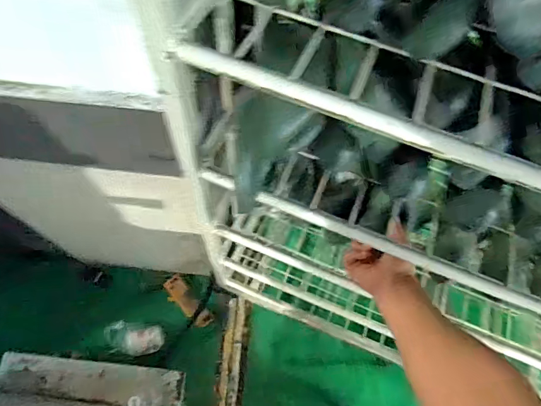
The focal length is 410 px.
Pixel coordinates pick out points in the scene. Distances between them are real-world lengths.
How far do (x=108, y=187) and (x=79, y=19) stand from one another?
33.7 cm

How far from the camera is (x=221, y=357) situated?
1.346 meters

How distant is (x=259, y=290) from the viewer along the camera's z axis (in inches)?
46.97

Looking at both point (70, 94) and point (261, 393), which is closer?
point (70, 94)

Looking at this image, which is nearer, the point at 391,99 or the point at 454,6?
the point at 454,6

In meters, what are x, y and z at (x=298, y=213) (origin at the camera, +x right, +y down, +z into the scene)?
(0.036, 0.015, 0.545)

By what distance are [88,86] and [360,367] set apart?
1066 mm

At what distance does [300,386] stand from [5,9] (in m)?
1.238

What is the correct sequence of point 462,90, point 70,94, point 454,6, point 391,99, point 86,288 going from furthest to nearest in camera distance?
point 86,288 > point 70,94 > point 391,99 > point 462,90 > point 454,6

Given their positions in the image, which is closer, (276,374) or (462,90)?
(462,90)

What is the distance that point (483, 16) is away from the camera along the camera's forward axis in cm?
33.7

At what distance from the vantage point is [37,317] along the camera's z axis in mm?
1229

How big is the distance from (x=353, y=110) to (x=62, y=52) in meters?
0.725

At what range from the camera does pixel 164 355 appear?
1.326 metres

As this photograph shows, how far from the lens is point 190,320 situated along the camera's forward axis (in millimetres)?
1355

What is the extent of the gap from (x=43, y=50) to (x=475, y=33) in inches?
30.37

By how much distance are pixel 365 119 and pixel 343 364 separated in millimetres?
1104

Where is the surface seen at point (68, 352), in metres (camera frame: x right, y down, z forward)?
(-0.631, 0.468, 1.242)

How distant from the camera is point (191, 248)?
4.500 ft

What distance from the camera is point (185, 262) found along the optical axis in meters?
1.388

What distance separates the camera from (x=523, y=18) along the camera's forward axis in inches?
12.57

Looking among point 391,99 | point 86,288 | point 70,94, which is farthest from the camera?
point 86,288

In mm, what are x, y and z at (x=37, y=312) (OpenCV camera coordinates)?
(-722, 340, 1233)
